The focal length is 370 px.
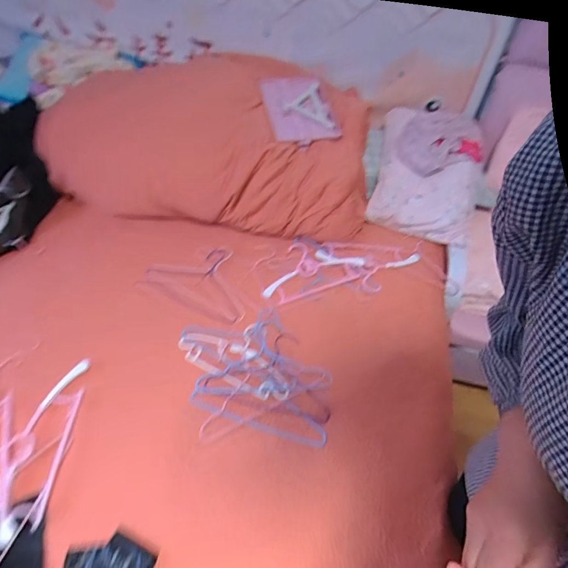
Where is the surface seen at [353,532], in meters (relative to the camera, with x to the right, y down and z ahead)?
(0.122, 0.434, 0.656)

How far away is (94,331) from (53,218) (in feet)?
1.489

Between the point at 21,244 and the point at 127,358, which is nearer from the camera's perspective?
the point at 127,358

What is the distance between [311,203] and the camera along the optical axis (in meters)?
1.041

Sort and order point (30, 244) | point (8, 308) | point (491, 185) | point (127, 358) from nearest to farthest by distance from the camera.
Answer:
point (127, 358) < point (8, 308) < point (30, 244) < point (491, 185)

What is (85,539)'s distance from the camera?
620 mm

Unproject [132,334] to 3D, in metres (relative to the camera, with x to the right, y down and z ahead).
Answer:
(-0.358, 0.119, 0.884)

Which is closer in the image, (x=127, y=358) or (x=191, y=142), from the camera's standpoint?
(x=127, y=358)

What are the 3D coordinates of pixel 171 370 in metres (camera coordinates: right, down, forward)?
(-0.253, 0.194, 0.842)

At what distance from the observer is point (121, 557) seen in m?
0.598

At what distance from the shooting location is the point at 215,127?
1070 millimetres

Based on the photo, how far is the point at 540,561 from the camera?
10.94 inches

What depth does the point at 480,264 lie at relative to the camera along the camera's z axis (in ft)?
4.068

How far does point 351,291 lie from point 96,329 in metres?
0.640

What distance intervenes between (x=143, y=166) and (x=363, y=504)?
106.4 centimetres

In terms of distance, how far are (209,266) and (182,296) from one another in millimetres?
125

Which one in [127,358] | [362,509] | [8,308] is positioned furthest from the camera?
[8,308]

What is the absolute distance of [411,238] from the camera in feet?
3.715

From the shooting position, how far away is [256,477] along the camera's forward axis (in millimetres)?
704

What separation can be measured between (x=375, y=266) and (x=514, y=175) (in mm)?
803

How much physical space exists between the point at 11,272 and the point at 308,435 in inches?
35.27

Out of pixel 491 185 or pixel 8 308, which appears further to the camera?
pixel 491 185

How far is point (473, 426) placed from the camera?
1.350m
